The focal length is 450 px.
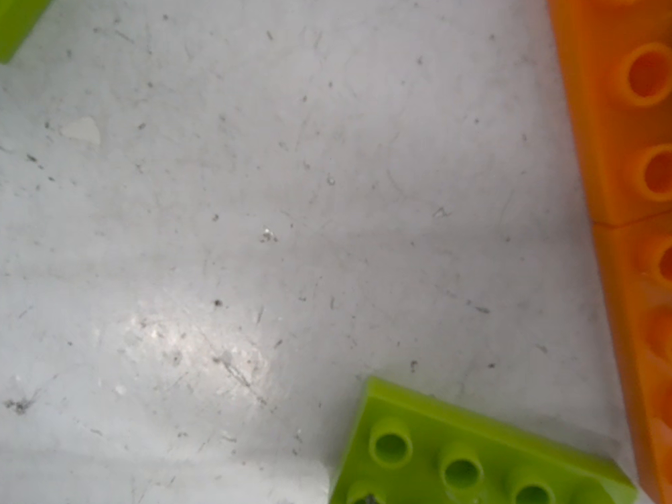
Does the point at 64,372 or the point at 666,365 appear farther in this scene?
the point at 64,372

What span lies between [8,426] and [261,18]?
117 millimetres

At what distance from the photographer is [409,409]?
9.8 cm

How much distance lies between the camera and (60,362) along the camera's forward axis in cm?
11.4

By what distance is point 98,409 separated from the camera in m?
0.116

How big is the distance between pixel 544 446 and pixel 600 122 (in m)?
0.066

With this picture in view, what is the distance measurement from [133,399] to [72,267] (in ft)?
0.113

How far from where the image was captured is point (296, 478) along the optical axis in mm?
114

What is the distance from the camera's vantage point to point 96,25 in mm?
101

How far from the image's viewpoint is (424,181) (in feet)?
0.328

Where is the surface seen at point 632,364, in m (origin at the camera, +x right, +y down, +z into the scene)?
(0.062, 0.022, 0.093)

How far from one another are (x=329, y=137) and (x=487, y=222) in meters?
0.039

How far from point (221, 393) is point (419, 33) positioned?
0.090 m

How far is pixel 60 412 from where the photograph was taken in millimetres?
117

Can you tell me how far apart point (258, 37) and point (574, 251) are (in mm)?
81

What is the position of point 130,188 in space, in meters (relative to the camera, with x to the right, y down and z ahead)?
(-0.048, -0.013, 0.106)

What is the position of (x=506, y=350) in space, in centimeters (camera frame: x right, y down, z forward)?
(4.0, 2.2, 10.5)

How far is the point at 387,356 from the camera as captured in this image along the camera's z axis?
0.107 m

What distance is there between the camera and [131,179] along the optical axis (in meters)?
0.105
